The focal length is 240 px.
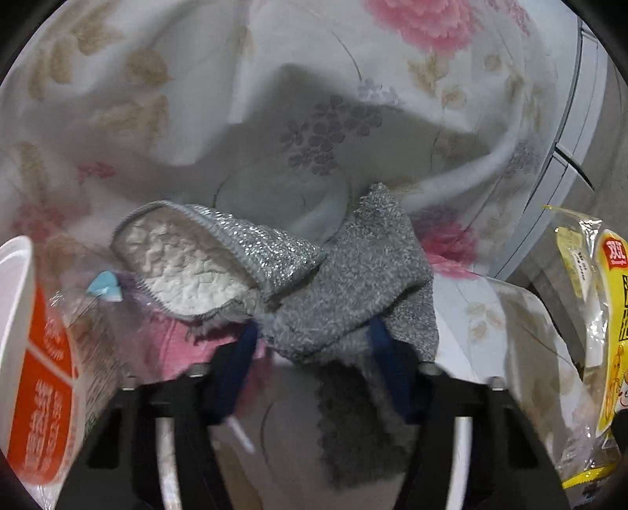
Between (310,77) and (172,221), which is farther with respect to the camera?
(172,221)

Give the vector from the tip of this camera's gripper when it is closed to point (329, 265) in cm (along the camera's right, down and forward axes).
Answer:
(1.0, -3.4, 1.2)

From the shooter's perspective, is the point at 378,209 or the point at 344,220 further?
the point at 344,220

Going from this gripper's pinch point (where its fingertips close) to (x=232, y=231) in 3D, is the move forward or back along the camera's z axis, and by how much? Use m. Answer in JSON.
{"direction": "back", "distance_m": 0.018}

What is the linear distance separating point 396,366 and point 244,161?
0.120 meters

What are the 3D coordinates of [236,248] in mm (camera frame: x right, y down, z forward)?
(-36, -8, 110)

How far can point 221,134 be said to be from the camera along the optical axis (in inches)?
3.93

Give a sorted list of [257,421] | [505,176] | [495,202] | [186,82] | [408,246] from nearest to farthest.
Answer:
[186,82], [257,421], [408,246], [505,176], [495,202]

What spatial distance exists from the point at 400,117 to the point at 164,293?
18.3 centimetres

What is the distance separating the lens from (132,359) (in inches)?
4.07

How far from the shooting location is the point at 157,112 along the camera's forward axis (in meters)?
0.079

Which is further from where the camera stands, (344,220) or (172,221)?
(344,220)

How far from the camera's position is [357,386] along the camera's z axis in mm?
125

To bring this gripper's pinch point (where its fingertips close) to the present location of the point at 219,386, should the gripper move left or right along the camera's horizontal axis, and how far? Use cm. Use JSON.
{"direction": "left", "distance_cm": 3.2}

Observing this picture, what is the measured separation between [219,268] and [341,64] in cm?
13.8

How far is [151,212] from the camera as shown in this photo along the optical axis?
4.60 inches

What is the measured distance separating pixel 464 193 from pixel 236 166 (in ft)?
0.595

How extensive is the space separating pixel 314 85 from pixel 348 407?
0.170m

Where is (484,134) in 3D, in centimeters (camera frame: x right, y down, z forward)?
(13.3, -10.0, 13.1)

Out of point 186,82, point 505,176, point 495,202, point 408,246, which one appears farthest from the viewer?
point 495,202

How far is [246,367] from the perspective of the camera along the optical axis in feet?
0.305

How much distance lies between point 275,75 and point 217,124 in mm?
36

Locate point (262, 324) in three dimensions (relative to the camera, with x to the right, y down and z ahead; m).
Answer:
(-0.025, 0.029, 0.114)

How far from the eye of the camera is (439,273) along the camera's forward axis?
0.212 meters

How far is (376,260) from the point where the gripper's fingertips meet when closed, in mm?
52

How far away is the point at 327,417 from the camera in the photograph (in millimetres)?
116

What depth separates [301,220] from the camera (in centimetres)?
16.5
